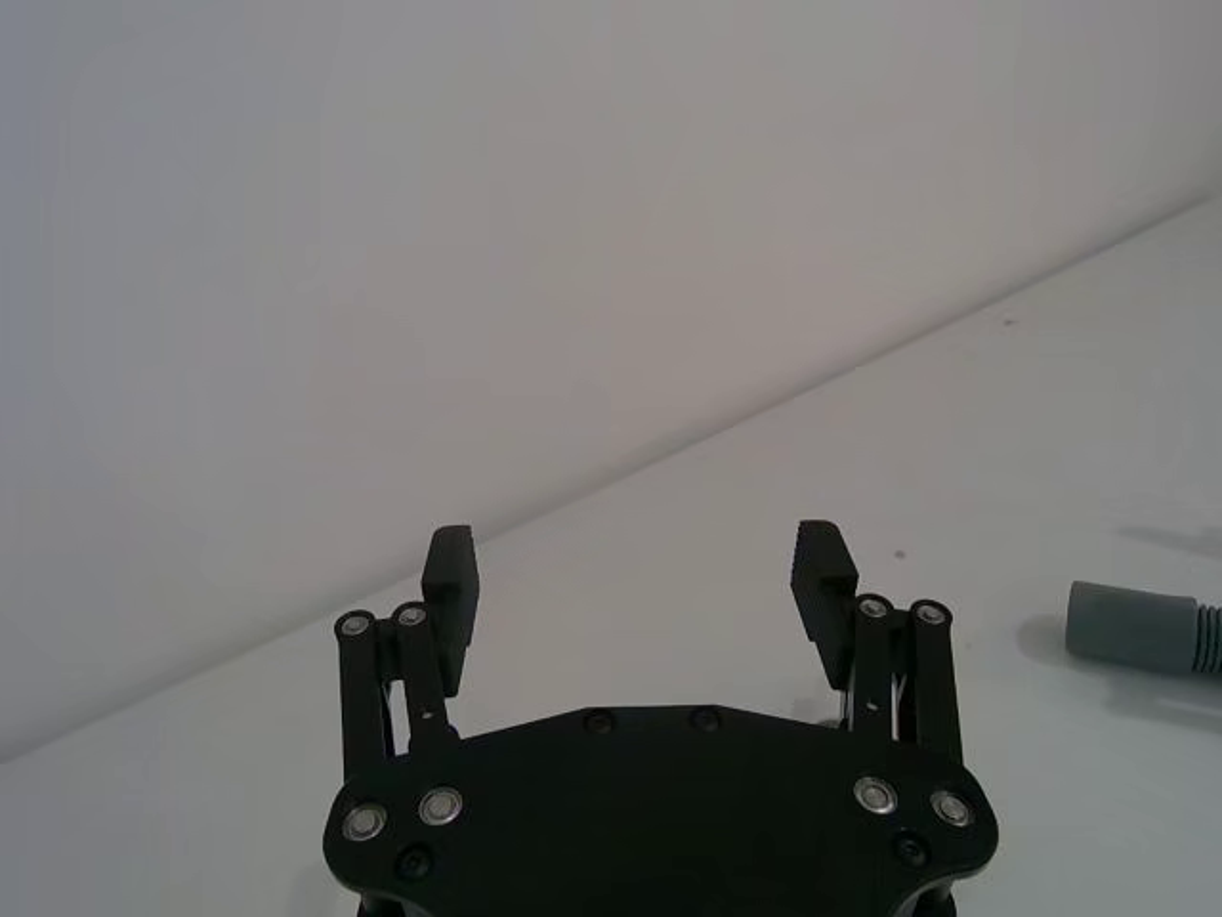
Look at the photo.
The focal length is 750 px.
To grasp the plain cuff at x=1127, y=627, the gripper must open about 2.7 cm.
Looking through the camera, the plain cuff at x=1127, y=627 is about 27.5 cm away.
